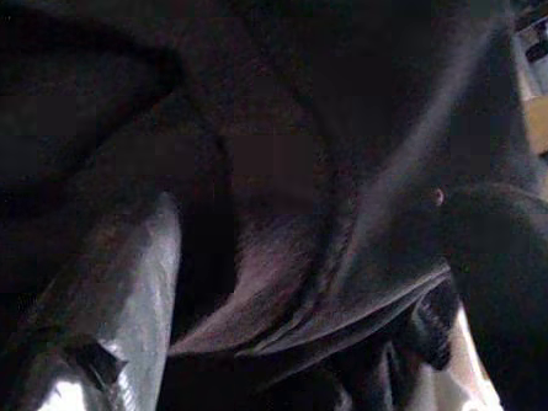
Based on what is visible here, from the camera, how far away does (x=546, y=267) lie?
0.073 metres

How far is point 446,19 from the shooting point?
0.394ft

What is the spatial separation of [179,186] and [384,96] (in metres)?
0.051

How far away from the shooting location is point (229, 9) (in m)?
0.110

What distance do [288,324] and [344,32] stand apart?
67 millimetres

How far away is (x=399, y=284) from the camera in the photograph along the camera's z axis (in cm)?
11.4

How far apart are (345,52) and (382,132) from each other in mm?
20

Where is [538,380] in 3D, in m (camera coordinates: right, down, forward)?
(0.038, 0.025, 0.073)

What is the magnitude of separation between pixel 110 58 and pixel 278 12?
39 mm

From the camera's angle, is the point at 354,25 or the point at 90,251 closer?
the point at 90,251

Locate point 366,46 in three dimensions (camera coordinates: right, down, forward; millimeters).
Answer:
(21, -36, 116)

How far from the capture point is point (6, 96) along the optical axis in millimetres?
109

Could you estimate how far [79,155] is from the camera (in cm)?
10.3

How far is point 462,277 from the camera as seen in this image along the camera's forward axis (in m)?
0.096

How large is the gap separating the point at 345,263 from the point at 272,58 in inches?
1.91

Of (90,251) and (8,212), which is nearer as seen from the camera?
(90,251)

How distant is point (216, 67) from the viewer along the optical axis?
0.110 meters

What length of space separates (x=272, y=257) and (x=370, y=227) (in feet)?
0.077

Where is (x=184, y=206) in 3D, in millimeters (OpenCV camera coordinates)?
(-19, 0, 101)

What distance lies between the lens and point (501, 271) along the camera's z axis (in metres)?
0.084

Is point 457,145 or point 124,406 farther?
point 457,145
